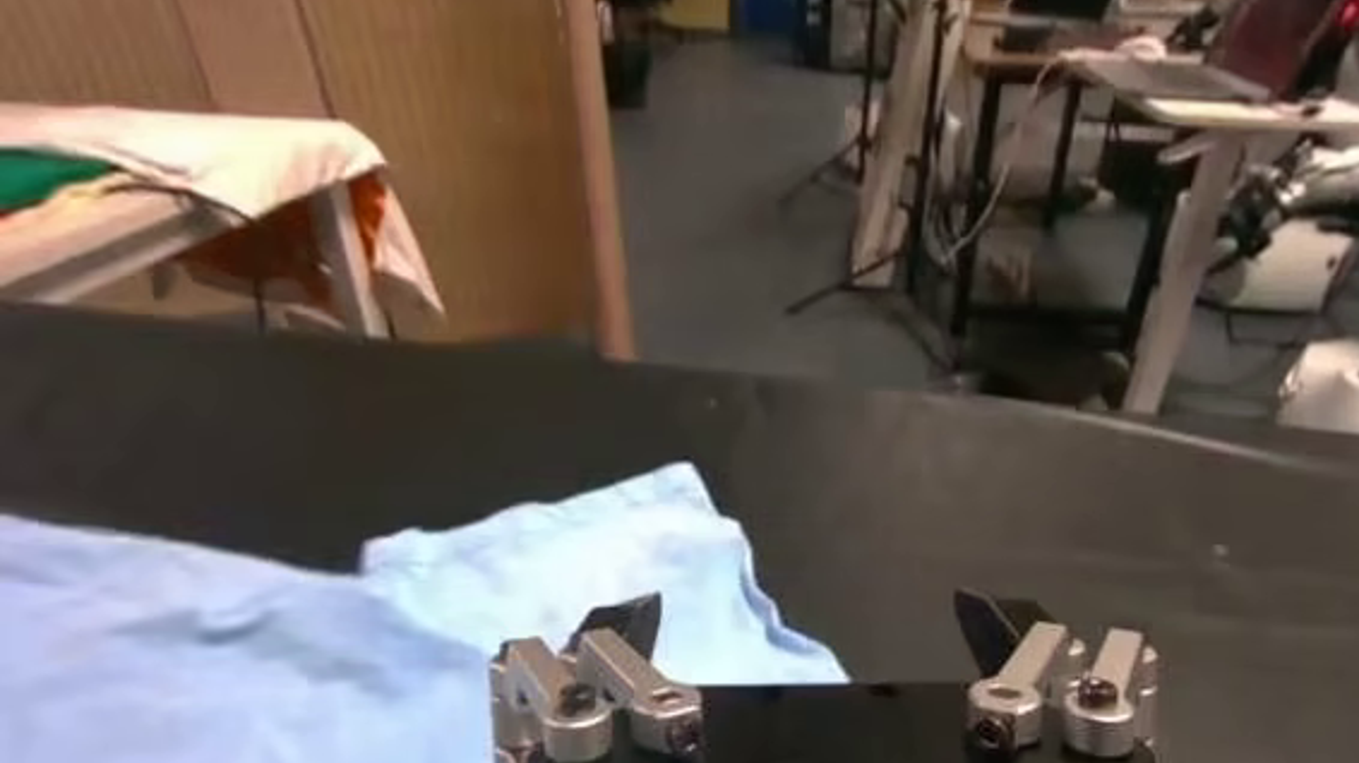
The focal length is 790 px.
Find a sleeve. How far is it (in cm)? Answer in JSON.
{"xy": [565, 557], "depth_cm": 36.7}
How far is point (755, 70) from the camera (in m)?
5.523
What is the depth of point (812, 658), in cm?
32.1
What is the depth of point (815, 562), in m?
0.377
